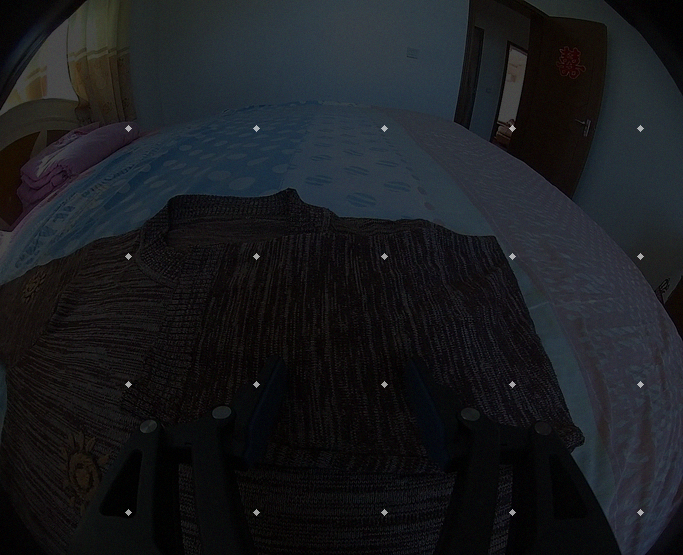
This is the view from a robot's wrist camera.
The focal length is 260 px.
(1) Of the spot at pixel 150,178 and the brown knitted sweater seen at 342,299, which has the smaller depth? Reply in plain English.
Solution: Between the brown knitted sweater seen at 342,299 and the spot at pixel 150,178, the nearer to the camera turns out to be the brown knitted sweater seen at 342,299.
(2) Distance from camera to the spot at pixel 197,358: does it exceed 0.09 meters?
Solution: Yes
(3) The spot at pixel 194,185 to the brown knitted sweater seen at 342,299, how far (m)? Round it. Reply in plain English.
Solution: The distance from the spot at pixel 194,185 to the brown knitted sweater seen at 342,299 is 0.27 meters.
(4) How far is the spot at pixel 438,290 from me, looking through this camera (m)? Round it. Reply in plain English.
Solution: The spot at pixel 438,290 appears at a camera distance of 0.15 meters.
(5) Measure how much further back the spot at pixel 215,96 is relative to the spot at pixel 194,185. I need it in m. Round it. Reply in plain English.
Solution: The depth of the spot at pixel 215,96 exceeds that of the spot at pixel 194,185 by 1.15 meters.
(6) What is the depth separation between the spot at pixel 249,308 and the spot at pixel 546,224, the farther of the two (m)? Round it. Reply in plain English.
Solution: How much farther the spot at pixel 546,224 is than the spot at pixel 249,308 from the camera: 0.12 meters.
